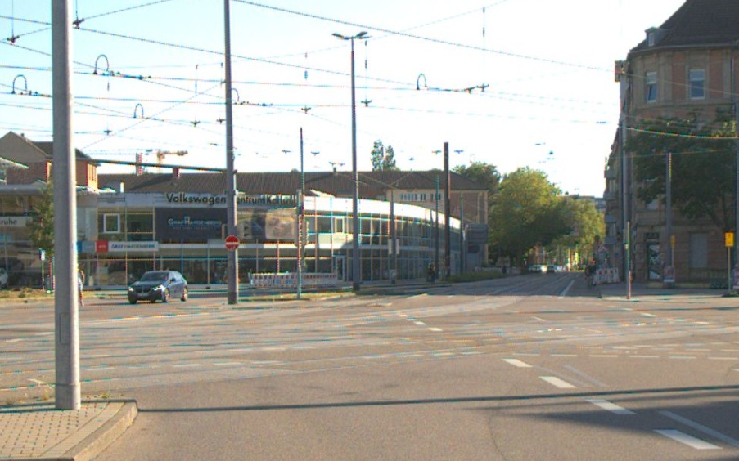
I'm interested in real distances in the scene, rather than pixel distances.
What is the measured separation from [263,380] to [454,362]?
4.44 metres

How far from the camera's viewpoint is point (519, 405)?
626 inches

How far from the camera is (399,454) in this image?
37.8 feet

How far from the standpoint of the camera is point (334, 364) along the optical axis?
825 inches

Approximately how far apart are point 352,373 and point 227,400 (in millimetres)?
4154

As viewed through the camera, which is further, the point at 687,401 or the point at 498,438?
the point at 687,401

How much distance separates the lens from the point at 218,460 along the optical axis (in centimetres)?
1082

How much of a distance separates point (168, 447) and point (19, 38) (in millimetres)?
13695

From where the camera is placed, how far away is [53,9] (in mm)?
13418

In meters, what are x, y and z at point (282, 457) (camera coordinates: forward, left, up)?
(11.12, 0.74, -1.83)

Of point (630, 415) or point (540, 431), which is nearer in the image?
point (540, 431)

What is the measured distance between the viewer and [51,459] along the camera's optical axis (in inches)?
392

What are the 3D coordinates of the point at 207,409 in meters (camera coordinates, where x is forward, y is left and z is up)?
(14.75, 1.82, -1.92)

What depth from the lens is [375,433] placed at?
1295cm

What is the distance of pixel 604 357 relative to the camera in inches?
907

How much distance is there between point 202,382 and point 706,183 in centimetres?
6728

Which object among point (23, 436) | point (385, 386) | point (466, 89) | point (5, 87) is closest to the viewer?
point (23, 436)

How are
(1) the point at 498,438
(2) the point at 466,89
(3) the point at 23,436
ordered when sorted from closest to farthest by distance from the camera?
(3) the point at 23,436 → (1) the point at 498,438 → (2) the point at 466,89

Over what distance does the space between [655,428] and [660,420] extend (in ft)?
2.64

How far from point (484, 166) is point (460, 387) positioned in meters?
39.3

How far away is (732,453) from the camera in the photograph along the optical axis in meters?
12.1

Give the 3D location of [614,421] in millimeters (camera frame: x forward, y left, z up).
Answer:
(14442, -2655, -1982)
